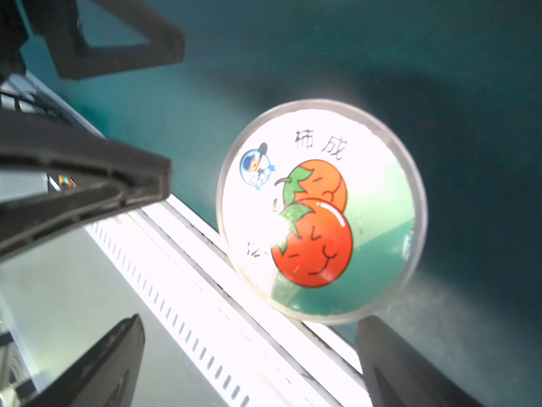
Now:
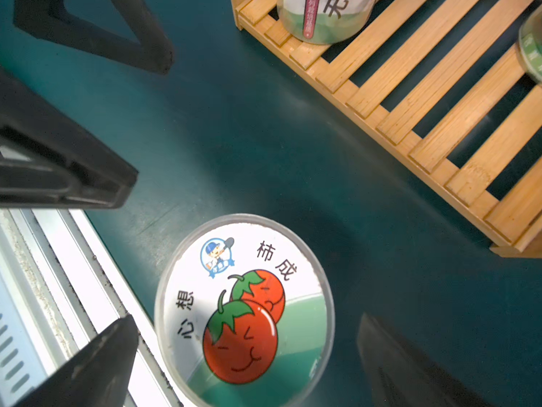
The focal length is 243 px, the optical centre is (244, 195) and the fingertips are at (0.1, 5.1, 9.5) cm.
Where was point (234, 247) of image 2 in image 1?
[269, 151]
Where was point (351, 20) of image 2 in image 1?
out of view
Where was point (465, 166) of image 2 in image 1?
out of view
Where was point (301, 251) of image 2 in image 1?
[347, 117]
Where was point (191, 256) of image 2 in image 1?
[234, 179]
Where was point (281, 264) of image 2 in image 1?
[327, 143]
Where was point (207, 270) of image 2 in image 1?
[252, 185]
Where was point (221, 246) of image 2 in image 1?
[256, 156]
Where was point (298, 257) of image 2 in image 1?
[346, 126]
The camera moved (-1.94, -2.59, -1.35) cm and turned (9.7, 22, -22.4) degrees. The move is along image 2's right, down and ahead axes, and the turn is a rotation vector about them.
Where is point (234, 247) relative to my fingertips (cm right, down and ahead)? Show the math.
Match in image 1: (269, 151)
Lens distortion: small, but non-square pixels can throw off triangulation
Depth by eye: about 11.6 cm
Right of the camera: about -0.5 cm
Down from the camera: about 2.3 cm
From the fingertips = (right, down, depth) - fingertips = (-0.5, 2.3, 11.6) - (0.1, 5.1, 9.5) = (-0.6, -2.8, 2.1) cm
Between the fingers? no
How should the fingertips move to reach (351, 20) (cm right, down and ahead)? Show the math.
Match in image 1: out of view, so can't triangulate
Depth by eye: about 19.2 cm
Right of the camera: about 8.5 cm
Down from the camera: about -12.9 cm
From the fingertips = (right, down, depth) - fingertips = (8.5, -12.9, 19.2) - (0.1, 5.1, 9.5) = (8.4, -18.0, 9.7) cm
Between the fingers? no
